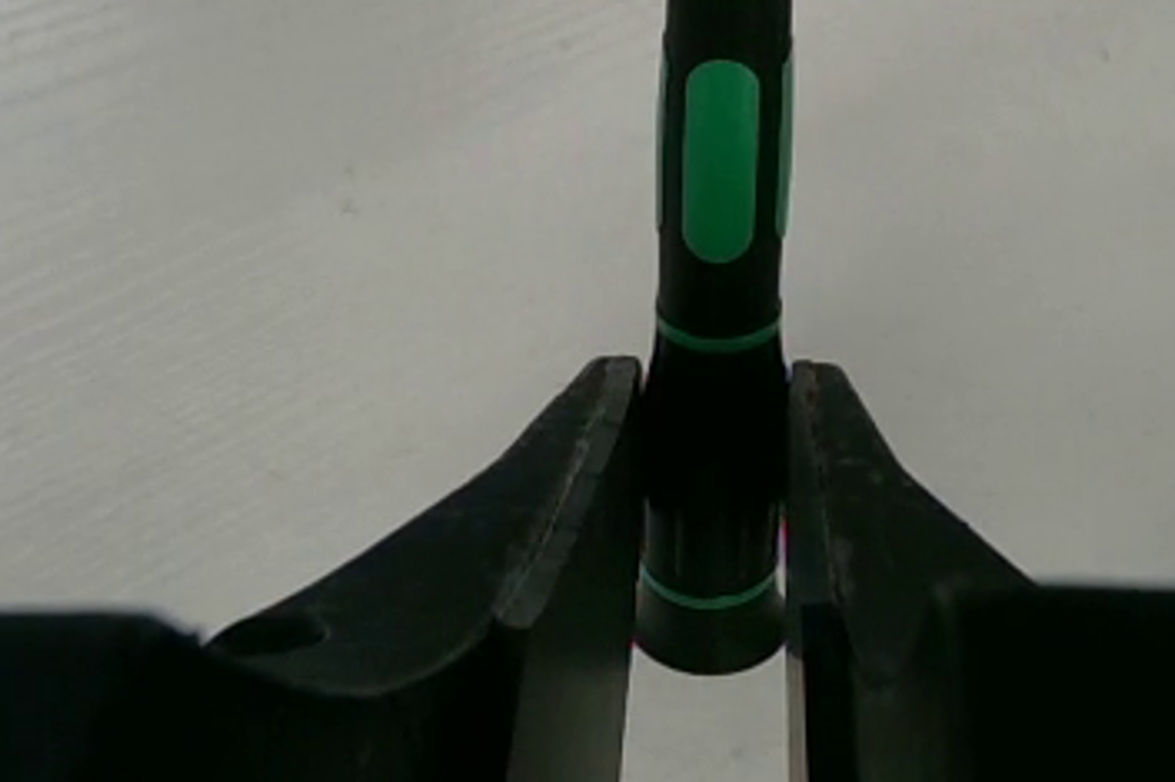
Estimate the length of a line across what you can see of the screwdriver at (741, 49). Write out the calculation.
Real size ≈ 1.1 cm
Edges: (663, 48), (790, 51)
Size in pixels = √((790 − 663)² + (51 − 48)²) = 127 px
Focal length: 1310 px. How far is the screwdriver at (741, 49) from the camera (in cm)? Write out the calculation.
Depth = focal length × real size / size in pixels = 1310 × 1.1 / 127 = 11.3 cm
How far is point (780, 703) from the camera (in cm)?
31.1
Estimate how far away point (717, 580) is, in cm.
13.9
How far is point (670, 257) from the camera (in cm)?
12.6
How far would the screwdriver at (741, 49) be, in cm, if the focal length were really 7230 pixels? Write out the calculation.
Depth = focal length × real size / size in pixels = 7230 × 1.1 / 127 = 62.6 cm
